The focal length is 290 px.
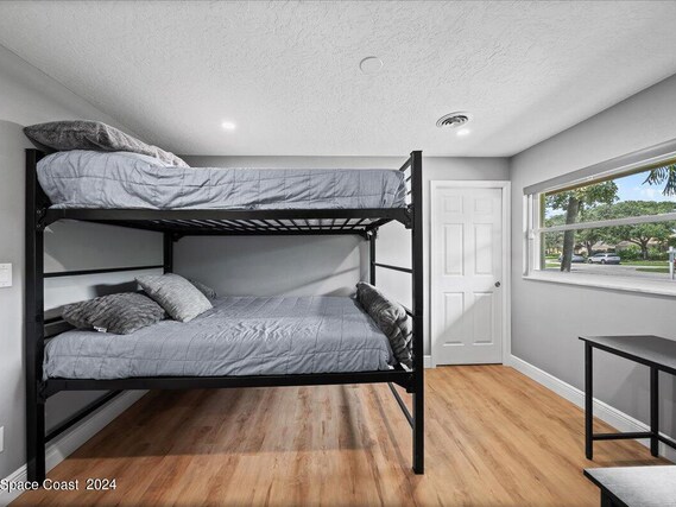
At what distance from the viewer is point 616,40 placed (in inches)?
55.9

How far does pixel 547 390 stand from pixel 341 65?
306cm

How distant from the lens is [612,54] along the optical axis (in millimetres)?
1511

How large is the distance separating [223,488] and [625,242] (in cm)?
303

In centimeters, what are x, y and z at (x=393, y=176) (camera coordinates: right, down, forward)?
(30, -42, 158)

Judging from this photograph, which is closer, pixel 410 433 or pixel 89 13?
pixel 89 13

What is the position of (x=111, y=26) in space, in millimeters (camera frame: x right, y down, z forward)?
(-1035, -1032, 1274)

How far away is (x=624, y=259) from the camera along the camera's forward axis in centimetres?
213

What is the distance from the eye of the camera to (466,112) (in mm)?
2114

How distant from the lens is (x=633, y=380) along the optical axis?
192cm

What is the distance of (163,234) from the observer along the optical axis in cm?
284

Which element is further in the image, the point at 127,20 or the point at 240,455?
the point at 240,455

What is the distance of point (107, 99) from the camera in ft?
6.12

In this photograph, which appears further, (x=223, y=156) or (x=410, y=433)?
(x=223, y=156)

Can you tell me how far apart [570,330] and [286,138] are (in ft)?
9.51

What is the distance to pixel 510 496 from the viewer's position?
144cm

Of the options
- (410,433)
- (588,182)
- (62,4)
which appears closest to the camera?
(62,4)

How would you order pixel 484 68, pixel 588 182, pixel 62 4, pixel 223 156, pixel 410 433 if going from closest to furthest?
pixel 62 4
pixel 484 68
pixel 410 433
pixel 588 182
pixel 223 156

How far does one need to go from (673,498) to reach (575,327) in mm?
1939

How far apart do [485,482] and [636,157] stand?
2.25m

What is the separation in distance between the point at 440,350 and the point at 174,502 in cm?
256

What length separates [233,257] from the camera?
298 centimetres

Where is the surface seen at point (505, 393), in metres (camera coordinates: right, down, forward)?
(1.44, 1.21, 2.50)
